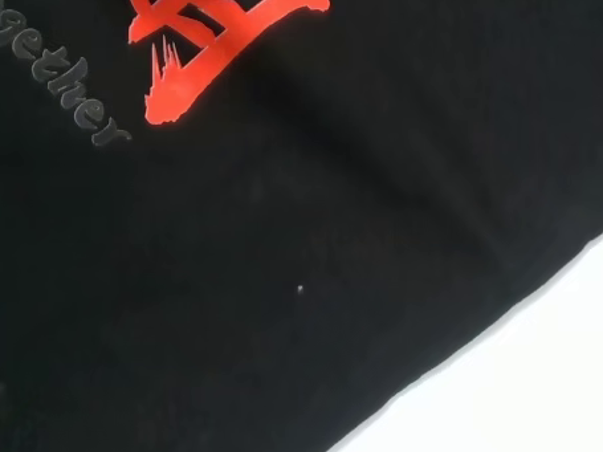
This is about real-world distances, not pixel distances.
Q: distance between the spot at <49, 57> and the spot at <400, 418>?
My estimate is 15.2 centimeters.
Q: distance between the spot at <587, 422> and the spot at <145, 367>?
My estimate is 13.9 centimeters.
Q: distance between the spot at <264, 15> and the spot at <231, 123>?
My estimate is 3.3 centimeters.
